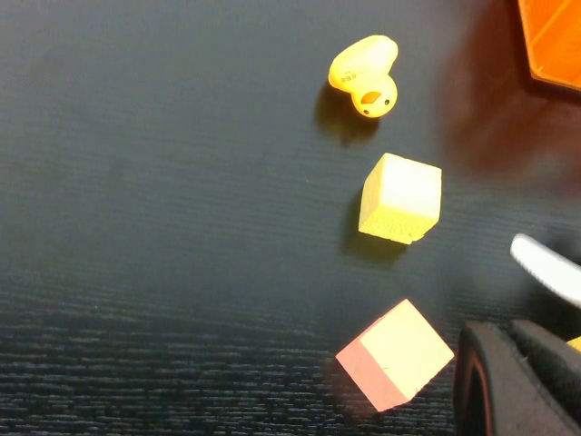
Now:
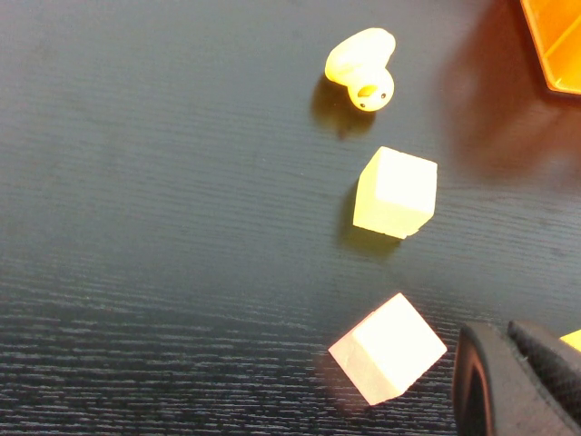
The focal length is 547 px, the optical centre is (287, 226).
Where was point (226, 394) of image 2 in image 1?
[234, 402]
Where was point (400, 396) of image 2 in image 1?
[408, 402]
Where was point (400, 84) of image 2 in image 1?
[403, 90]
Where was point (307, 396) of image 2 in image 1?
[315, 403]
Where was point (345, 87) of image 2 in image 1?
[348, 94]
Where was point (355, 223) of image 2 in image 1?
[360, 230]
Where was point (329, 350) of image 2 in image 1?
[337, 356]
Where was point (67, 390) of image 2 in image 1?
[76, 399]
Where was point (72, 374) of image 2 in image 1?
[81, 383]
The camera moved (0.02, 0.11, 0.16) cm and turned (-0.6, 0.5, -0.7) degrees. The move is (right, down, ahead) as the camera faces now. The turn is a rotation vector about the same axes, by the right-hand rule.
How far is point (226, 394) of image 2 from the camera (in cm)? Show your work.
Same point in image 1: (234, 402)
Lens distortion: small
Without the rotation = (234, 402) rotated by (0.6, -0.5, 0.7) degrees = (227, 395)
Disparity in x = 227 − 226 = 1 px, too small to triangulate
Depth by eye ≈ 27.8 cm
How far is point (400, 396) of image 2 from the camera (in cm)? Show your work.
Same point in image 1: (408, 402)
Lens distortion: small
Without the rotation = (408, 402) rotated by (0.6, -0.5, 0.7) degrees = (400, 397)
Disparity in y = 397 − 396 = 1 px, too small to triangulate
Depth by eye ≈ 30.2 cm
